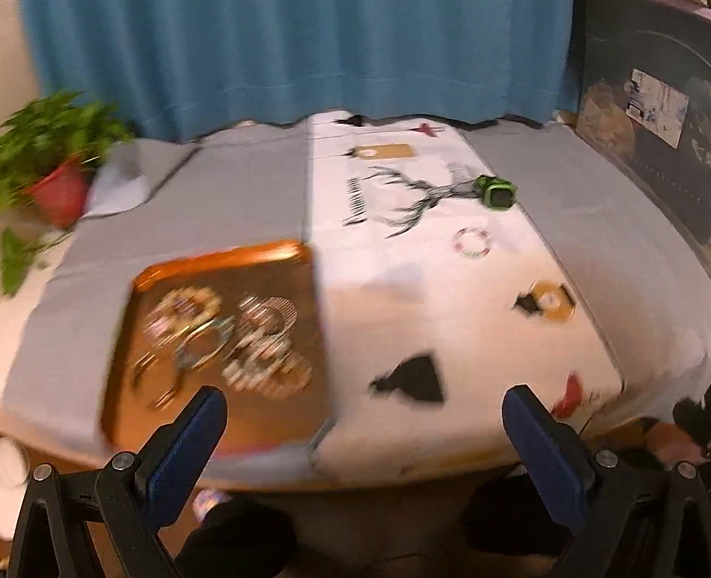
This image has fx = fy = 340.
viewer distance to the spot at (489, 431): 0.257 meters
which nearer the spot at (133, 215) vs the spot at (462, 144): The spot at (133, 215)
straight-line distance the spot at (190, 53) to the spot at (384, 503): 1.061 meters
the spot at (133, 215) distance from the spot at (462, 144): 0.659 meters
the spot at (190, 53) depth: 0.512 meters
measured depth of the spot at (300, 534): 0.595 meters
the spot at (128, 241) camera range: 0.470 meters
